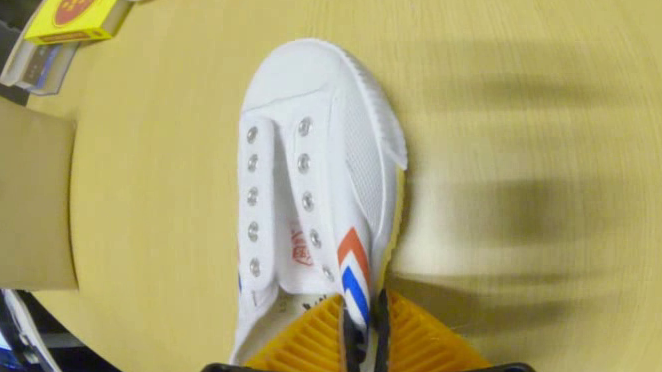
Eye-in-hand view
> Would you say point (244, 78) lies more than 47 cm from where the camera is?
no
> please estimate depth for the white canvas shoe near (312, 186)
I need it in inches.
Around 5.6 in.
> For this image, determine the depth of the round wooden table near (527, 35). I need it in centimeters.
Somewhere near 16.1 cm.
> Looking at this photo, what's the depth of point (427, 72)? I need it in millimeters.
The camera is 183 mm from point (427, 72).
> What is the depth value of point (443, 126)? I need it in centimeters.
About 17.5 cm.
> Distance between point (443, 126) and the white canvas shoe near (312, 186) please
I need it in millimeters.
It's about 89 mm.
